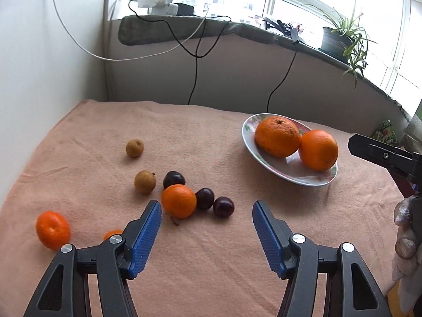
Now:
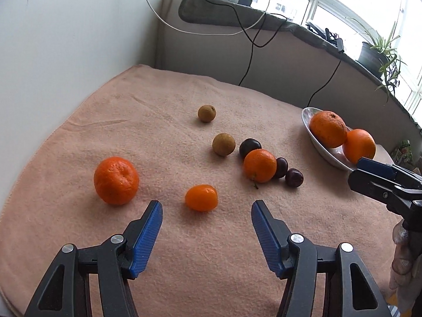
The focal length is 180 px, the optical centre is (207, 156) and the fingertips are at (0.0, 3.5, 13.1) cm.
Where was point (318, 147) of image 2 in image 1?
[260, 163]
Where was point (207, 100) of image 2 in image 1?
[141, 130]
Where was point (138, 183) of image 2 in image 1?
[69, 230]
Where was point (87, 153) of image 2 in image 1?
[37, 204]
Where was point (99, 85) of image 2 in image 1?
[47, 131]
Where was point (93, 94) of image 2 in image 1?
[42, 142]
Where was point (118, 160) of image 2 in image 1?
[49, 213]
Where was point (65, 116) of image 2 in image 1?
[21, 169]
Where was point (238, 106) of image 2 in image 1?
[174, 130]
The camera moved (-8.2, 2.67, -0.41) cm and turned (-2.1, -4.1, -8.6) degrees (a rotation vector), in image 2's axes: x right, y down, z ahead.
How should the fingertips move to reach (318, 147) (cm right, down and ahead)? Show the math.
Match in image 1: (260, 163)
Lens distortion: too large to triangulate
Estimated depth: about 24.3 cm
Right of the camera: about 17.4 cm
Down from the camera: about -1.5 cm
From the fingertips = (right, down, depth) - fingertips = (17.4, -1.5, 24.3) - (0.0, 3.5, 13.1) = (17.4, -5.0, 11.2) cm
Is that point where the fingertips would close? no
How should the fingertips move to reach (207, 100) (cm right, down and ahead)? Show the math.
Match in image 1: (141, 130)
Lens distortion: too large to triangulate
Estimated depth: about 29.4 cm
Right of the camera: about 0.0 cm
Down from the camera: about -9.5 cm
From the fingertips = (right, down, depth) - fingertips = (0.0, -9.5, 29.4) - (0.0, 3.5, 13.1) = (0.0, -13.0, 16.3) cm
Is that point where the fingertips would close? no
